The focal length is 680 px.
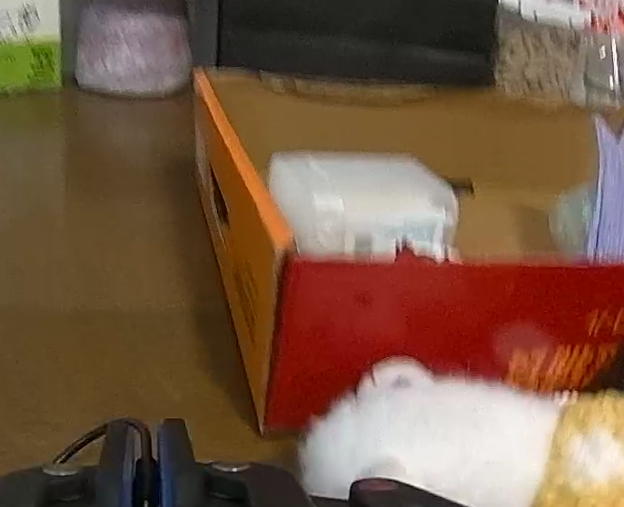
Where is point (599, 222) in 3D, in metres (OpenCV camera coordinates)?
(0.150, -0.016, 0.328)

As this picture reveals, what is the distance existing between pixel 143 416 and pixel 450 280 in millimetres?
117

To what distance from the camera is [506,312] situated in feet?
0.737

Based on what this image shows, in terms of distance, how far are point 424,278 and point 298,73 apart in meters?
0.437

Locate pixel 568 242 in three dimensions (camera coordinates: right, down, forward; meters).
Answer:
(0.144, -0.007, 0.360)

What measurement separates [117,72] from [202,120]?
28.4cm

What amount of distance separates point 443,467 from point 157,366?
0.134m

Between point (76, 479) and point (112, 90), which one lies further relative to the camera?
point (112, 90)

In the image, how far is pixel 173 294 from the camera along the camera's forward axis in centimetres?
31.0

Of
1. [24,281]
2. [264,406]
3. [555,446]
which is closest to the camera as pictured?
[555,446]

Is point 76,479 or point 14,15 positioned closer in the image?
point 76,479

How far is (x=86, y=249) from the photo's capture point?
33.5cm

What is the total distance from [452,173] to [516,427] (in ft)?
1.004

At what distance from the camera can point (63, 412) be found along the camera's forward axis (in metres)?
0.229

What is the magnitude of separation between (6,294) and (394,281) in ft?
0.602

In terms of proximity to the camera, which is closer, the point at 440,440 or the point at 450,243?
the point at 440,440

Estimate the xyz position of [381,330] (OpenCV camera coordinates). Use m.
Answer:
(0.022, 0.024, 0.216)

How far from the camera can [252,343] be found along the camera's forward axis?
0.800ft

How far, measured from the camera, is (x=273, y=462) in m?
0.225

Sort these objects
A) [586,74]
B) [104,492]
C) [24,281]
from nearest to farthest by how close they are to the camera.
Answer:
[104,492]
[24,281]
[586,74]

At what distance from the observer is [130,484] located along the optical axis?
0.327ft

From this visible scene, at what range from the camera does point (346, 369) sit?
0.222 metres

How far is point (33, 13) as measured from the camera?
1.841 feet
